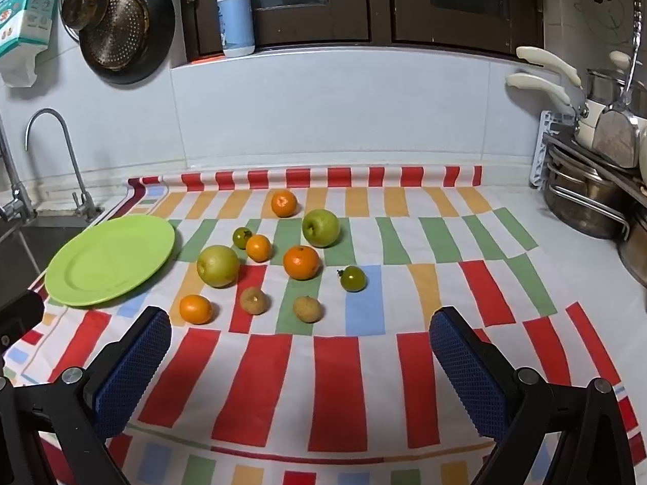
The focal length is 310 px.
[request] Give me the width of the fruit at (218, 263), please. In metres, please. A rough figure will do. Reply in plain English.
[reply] Probably around 0.05 meters.
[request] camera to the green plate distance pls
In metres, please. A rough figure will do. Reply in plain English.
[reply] It's roughly 0.41 meters from the lens.
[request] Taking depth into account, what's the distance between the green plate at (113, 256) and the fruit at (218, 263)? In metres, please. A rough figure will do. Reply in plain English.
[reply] About 0.21 meters, straight-line.
